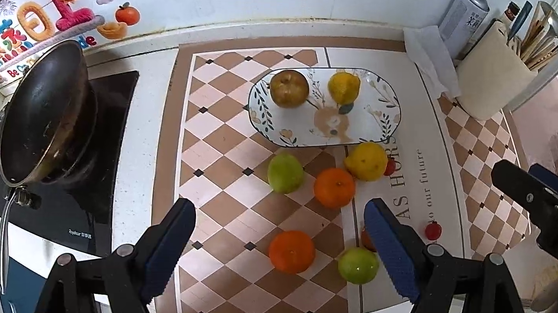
If an opening were sized for the yellow citrus but the oval patterned plate at x=374, y=127 needed to pass through, would it be too wide or too narrow?
Answer: Too narrow.
If the arm reached for the image centre instead of the yellow fruit at x=367, y=161, which way would it be off from the yellow fruit at x=367, y=161, left or right?
Answer: Left.
